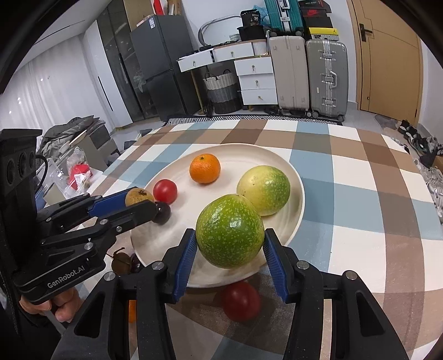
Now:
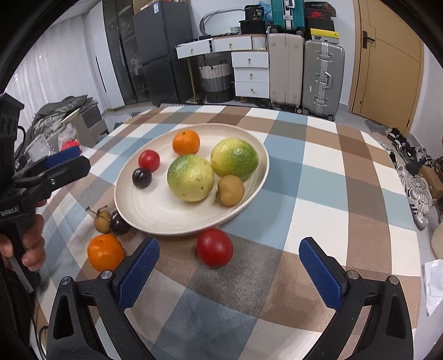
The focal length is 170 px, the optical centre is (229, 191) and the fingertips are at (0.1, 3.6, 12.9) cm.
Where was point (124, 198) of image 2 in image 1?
[142, 238]
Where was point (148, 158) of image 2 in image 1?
[164, 189]
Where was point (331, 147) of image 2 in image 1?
[357, 158]
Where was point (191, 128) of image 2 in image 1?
[208, 150]
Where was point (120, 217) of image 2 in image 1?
[139, 261]
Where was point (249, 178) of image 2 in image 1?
[281, 210]
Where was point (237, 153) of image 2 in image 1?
[274, 185]
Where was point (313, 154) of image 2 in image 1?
[342, 169]
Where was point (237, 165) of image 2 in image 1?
[276, 201]
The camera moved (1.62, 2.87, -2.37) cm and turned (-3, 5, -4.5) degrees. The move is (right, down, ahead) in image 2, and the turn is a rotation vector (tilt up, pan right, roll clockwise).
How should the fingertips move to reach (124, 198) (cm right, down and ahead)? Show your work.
Same point in image 1: (142, 238)
Lens distortion: too large to triangulate
Estimated depth ≈ 19.5 cm
Right of the camera ≈ -14.0 cm
Down from the camera ≈ 0.9 cm
From the fingertips = (right, down, depth) - fingertips = (-14.0, 0.9, 19.5) - (0.1, 3.6, 12.9) = (-14.1, -2.7, 6.6) cm
Is that point where the fingertips would close? no
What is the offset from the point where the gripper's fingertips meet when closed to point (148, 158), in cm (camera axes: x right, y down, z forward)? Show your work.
Same point in image 1: (164, 189)
Lens distortion: too large to triangulate
Estimated depth ≈ 22.9 cm
Right of the camera ≈ -12.1 cm
Down from the camera ≈ -4.9 cm
From the fingertips = (right, down, depth) - fingertips = (-12.1, -4.9, 22.9) - (0.1, 3.6, 12.9) = (-12.2, -8.5, 10.0) cm
Is that point where the fingertips would close? no
